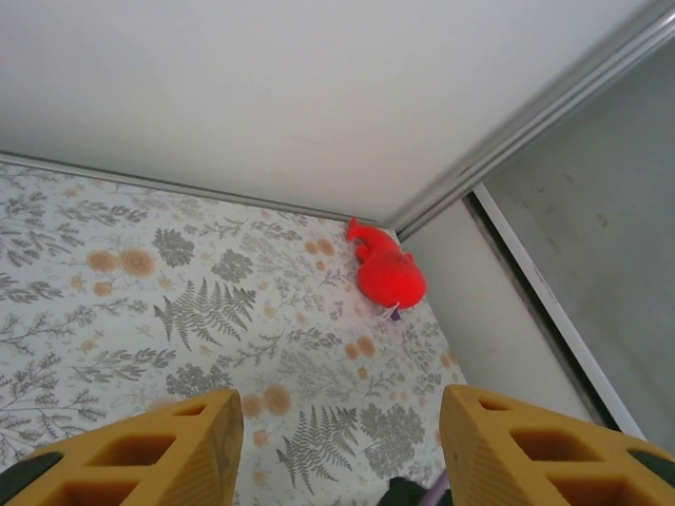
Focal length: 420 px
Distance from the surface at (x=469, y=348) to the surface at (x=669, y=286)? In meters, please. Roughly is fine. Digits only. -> 0.41
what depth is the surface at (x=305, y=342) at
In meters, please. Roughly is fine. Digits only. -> 0.63
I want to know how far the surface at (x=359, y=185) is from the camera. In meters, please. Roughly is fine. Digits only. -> 0.89
